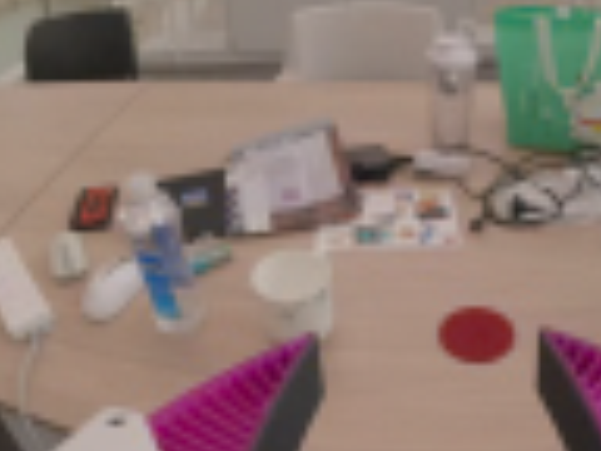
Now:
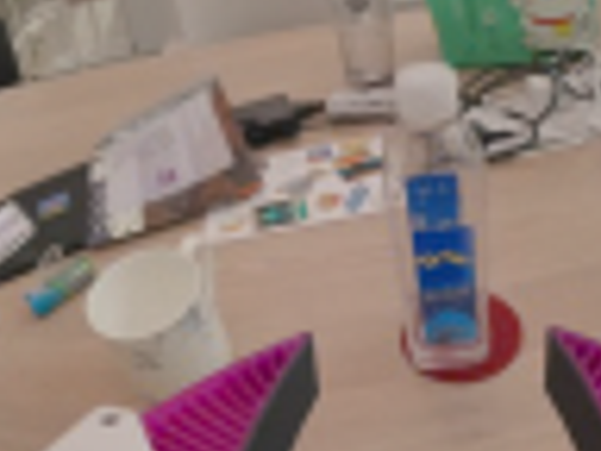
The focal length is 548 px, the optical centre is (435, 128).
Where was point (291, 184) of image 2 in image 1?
[381, 215]
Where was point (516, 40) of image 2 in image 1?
[564, 133]
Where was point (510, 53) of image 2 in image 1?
[558, 141]
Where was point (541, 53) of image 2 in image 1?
[581, 146]
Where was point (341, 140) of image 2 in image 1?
[421, 189]
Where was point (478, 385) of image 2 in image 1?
[480, 365]
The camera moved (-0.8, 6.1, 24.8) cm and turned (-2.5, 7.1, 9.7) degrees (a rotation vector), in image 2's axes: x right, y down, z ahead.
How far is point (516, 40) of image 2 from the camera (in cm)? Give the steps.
Match in image 1: (564, 133)
Lens distortion: small
Corrected for the turn = (564, 133) rotated by (2.5, -7.1, -9.7) degrees = (491, 94)
Shift in y = 94 - 40 = 54 px
Pixels from centre = 94 - 128 = -34 px
Depth = (focal length * move down - pixels from centre * move ahead) / shift = (548 * 6.1 - (-34) * 24.8) / 54 = (3342.8 - (-843.2)) / 54 = 4186 / 54 = 77.5 cm
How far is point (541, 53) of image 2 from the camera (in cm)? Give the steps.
Match in image 1: (581, 146)
Lens distortion: small
Corrected for the turn = (581, 146) rotated by (2.5, -7.1, -9.7) degrees = (510, 103)
Shift in y = 103 - 53 = 50 px
Pixels from centre = 103 - 128 = -25 px
Depth = (focal length * move down - pixels from centre * move ahead) / shift = (548 * 6.1 - (-25) * 24.8) / 50 = (3342.8 - (-620)) / 50 = 3962.8 / 50 = 79.3 cm
